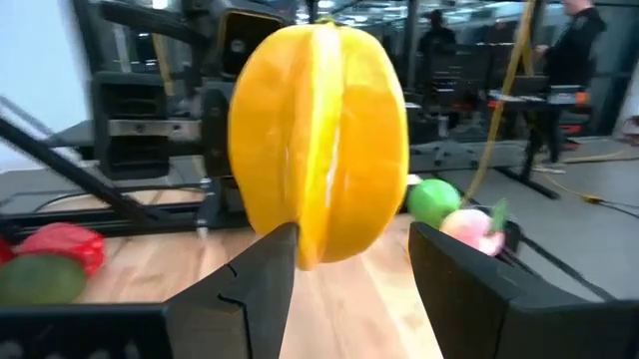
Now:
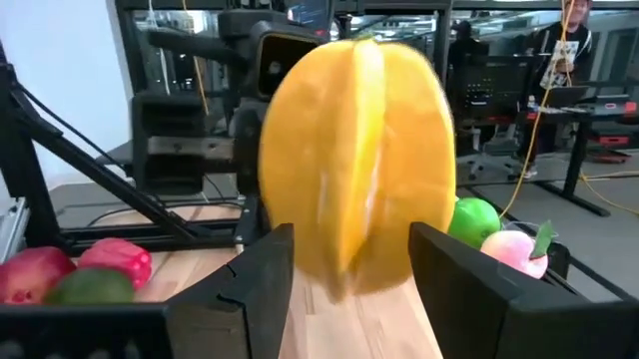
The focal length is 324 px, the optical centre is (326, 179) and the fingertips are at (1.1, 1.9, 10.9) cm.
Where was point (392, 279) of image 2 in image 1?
[353, 252]
